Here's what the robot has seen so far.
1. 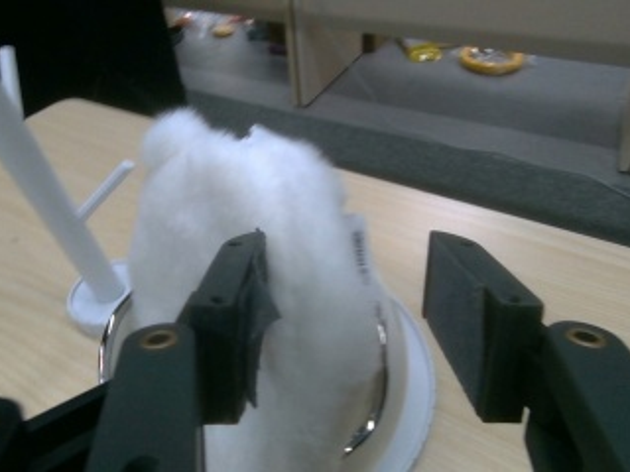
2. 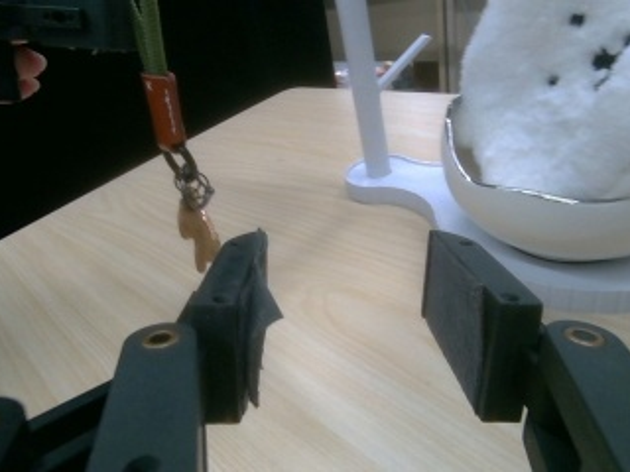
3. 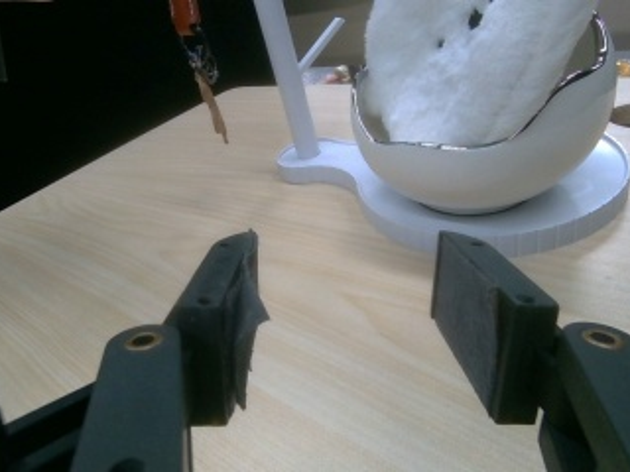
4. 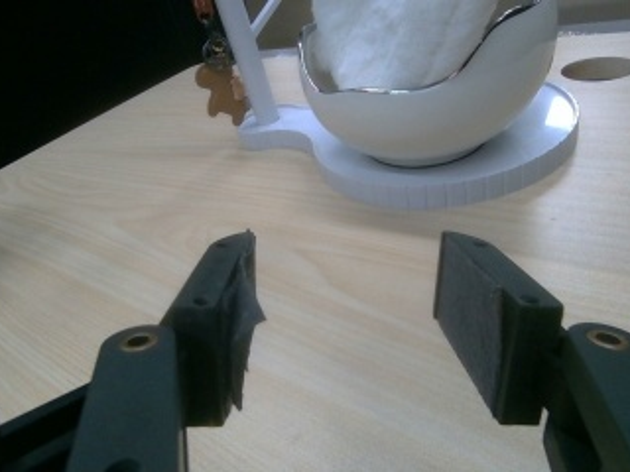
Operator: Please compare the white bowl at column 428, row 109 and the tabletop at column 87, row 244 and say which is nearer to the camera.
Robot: Closer: the white bowl
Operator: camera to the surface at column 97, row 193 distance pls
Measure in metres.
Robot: It's about 0.36 m away.
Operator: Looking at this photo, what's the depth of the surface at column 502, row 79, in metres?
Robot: The surface at column 502, row 79 sits about 0.19 m away.
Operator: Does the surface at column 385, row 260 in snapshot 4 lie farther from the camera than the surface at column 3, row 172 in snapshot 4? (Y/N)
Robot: N
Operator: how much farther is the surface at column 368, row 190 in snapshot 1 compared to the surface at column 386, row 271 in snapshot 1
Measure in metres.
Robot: About 0.07 m.
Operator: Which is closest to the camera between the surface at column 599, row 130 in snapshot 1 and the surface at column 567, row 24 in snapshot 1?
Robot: The nearer one is the surface at column 567, row 24 in snapshot 1.
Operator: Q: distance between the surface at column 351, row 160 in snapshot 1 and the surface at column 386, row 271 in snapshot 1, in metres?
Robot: ~1.18 m
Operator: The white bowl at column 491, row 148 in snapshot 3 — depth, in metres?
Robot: I'd estimate 0.19 m.
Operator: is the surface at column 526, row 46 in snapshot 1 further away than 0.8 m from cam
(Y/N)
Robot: Y
